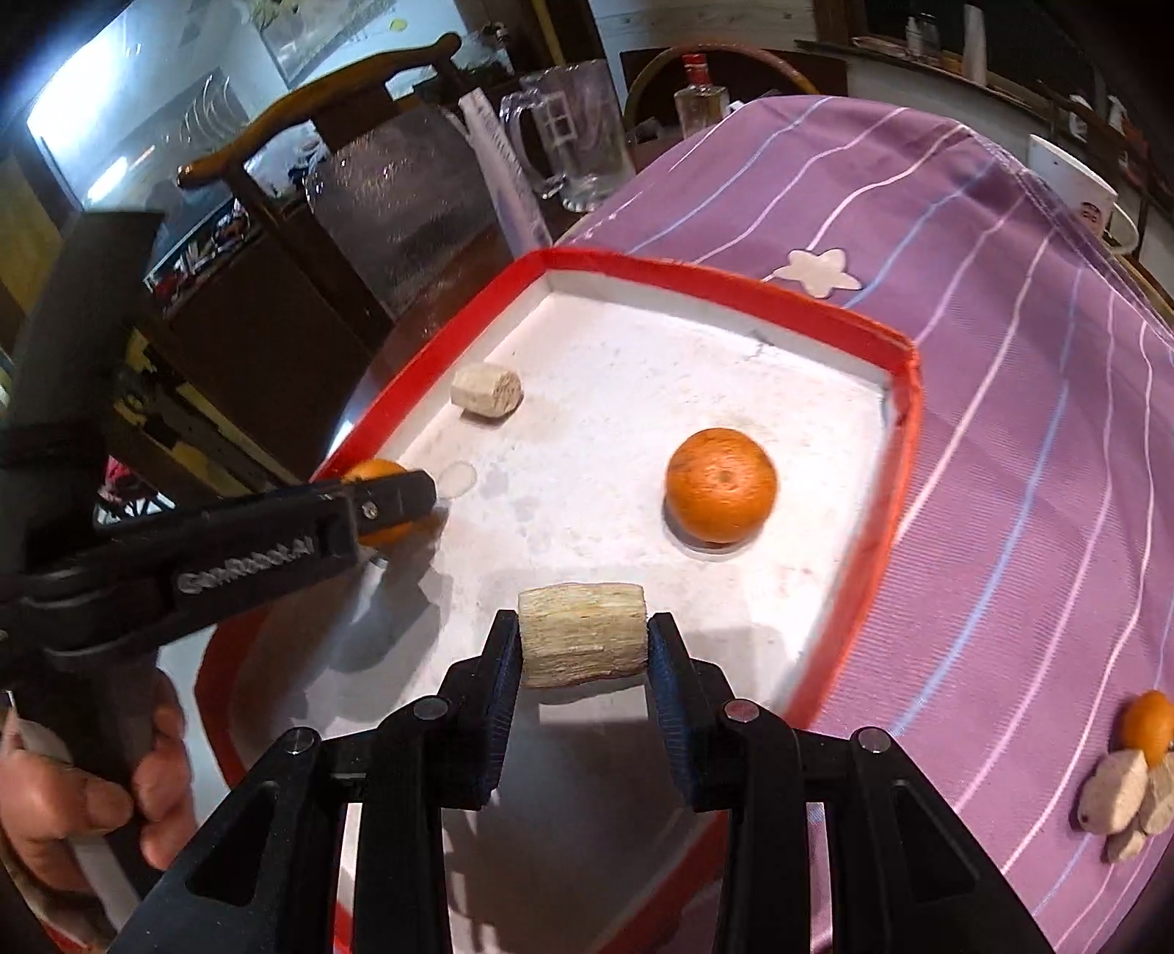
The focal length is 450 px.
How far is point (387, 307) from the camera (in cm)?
50.0
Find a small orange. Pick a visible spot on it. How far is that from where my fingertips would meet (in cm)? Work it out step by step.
Where the fingertips would meet: pixel (584, 630), depth ~ 12.9 cm
Small orange: pixel (719, 481), depth ~ 12.5 cm
Ahead = object depth - fingertip depth = 12.5 - 12.9 = -0.4 cm
Right of the fingertips ~ 3.9 cm
Down from the fingertips ~ -4.3 cm
Total distance = sqrt(ahead**2 + right**2 + down**2) = sqrt((-0.4)**2 + 3.9**2 + (-4.3)**2) = 5.8 cm
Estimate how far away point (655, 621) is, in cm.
11.5
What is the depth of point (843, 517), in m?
0.139
